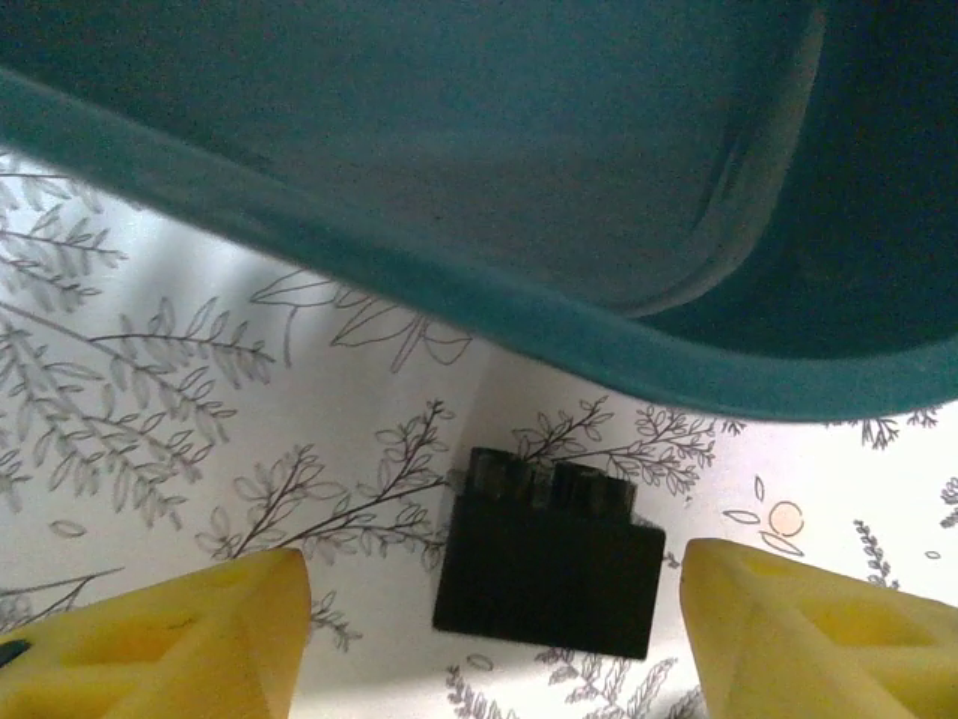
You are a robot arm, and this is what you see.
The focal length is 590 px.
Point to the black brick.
(551, 557)
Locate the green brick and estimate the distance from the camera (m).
No green brick in this image.
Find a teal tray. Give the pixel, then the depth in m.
(449, 137), 0.113 m
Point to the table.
(180, 390)
